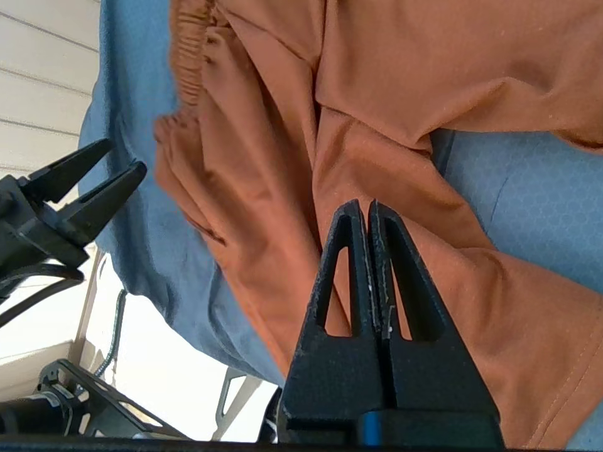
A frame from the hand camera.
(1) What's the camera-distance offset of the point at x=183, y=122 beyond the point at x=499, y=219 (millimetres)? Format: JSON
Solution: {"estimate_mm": 127}
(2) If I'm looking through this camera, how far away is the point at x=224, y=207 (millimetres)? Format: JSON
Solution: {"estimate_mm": 357}
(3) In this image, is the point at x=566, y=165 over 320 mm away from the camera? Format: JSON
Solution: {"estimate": false}
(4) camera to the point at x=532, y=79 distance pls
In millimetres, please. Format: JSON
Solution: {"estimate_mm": 224}
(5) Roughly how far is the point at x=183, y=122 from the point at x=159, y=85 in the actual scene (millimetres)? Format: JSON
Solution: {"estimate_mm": 74}
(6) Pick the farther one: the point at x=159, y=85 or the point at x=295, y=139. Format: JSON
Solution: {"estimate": "point at x=159, y=85"}
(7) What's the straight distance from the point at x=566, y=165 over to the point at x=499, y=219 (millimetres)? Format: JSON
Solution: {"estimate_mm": 51}
